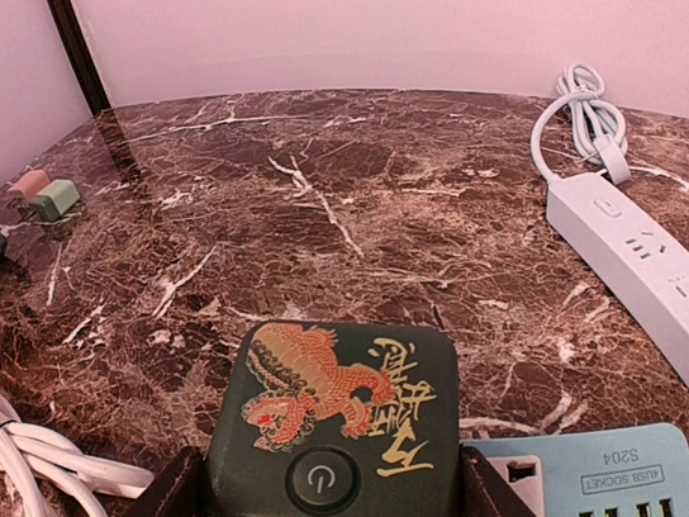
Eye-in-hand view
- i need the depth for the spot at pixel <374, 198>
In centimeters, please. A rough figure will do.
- about 31 cm
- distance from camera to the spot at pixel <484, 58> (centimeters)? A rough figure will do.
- about 44 cm
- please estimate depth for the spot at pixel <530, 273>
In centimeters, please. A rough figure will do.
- about 23 cm
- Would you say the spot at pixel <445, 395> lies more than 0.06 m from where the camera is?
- yep
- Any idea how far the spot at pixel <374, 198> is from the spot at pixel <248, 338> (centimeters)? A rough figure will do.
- about 22 cm
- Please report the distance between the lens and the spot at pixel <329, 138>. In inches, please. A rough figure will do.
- about 16 in
